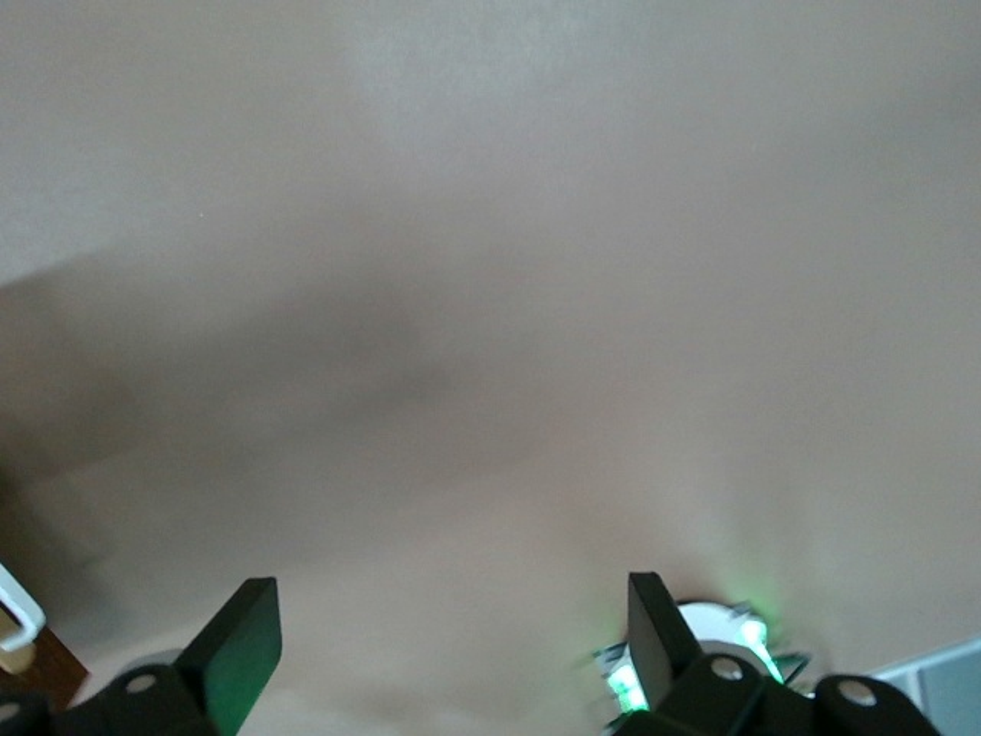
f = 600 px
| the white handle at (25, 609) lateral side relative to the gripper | Left. |
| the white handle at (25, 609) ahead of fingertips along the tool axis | 25 cm. |
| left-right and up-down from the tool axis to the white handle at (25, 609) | Left: 33 cm and down: 14 cm. |
